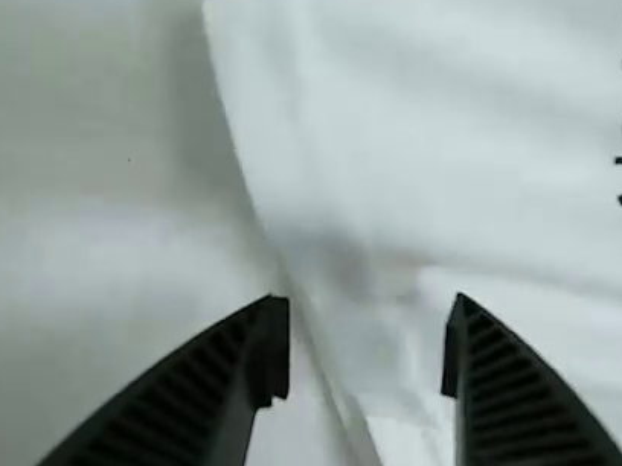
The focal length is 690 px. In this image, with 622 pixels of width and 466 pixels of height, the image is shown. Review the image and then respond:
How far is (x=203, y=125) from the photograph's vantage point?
0.137m

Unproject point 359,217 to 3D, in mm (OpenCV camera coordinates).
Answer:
(10, -3, 149)

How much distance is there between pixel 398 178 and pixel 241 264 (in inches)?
1.56

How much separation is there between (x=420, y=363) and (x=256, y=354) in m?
0.064

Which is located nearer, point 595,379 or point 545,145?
point 545,145

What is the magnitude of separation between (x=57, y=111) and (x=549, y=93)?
3.81 inches

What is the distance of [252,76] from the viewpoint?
0.132m

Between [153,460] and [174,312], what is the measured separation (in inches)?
2.79

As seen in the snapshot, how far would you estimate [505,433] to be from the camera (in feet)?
0.306

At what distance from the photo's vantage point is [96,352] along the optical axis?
165 millimetres

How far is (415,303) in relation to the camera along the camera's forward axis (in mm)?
161

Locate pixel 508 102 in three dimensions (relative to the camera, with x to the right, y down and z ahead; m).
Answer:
(0.039, -0.026, 0.136)

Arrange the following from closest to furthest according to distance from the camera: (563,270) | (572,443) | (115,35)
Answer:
(572,443)
(115,35)
(563,270)

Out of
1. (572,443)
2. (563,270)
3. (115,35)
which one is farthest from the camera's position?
(563,270)

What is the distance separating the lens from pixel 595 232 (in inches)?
5.99

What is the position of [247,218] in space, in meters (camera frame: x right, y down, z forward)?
(-0.014, -0.003, 0.148)

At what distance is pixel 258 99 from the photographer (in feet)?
0.442

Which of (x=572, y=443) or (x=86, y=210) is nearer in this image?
(x=572, y=443)

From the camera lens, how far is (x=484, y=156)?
0.142m

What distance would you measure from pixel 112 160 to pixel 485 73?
0.077 metres

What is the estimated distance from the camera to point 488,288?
0.159 metres
